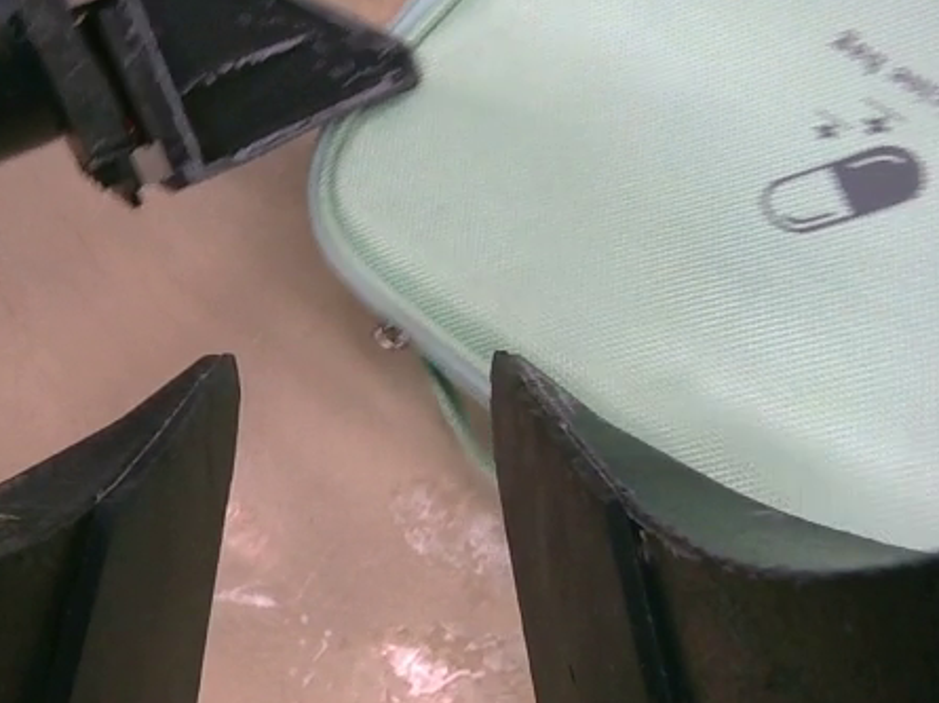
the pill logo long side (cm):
4
